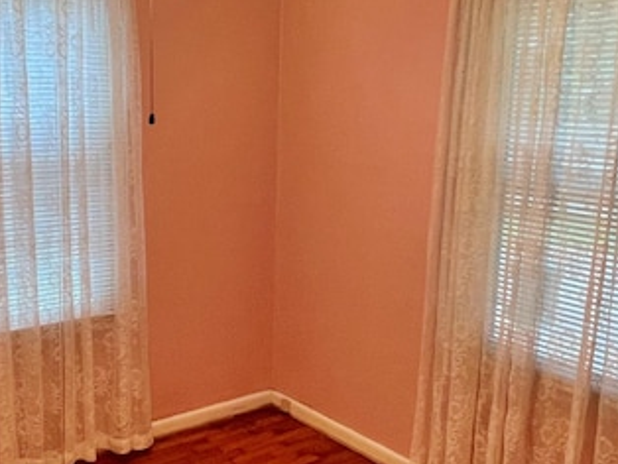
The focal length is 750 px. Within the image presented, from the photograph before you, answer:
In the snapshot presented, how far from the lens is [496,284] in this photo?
9.29 ft

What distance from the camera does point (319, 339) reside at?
369 centimetres

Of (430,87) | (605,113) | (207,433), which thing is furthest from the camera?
(207,433)

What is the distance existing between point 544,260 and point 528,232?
0.35 feet

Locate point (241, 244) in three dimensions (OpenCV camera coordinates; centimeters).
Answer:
(-35, 6, 371)

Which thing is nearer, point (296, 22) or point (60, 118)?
point (60, 118)

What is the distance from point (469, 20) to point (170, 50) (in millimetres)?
1287

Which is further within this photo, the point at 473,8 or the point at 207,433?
the point at 207,433

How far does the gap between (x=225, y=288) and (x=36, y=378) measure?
3.43 ft

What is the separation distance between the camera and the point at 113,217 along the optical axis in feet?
10.2

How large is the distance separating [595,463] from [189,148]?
207cm

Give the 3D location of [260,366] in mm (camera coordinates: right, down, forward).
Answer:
(-262, 712, 3943)

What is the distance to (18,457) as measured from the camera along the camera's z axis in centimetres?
300

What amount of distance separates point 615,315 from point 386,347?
1109 millimetres

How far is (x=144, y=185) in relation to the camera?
3291mm

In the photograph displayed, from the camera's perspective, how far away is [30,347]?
296 cm

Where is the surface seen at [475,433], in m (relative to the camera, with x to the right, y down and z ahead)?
(0.63, 0.77, 2.95)

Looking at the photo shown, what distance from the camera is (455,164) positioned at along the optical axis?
288 cm

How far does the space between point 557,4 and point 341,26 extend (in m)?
1.09

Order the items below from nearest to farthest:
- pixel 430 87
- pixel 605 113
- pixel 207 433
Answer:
pixel 605 113 → pixel 430 87 → pixel 207 433

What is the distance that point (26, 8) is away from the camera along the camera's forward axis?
2.76 metres

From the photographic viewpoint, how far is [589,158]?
251cm

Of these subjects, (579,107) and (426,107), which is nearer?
(579,107)
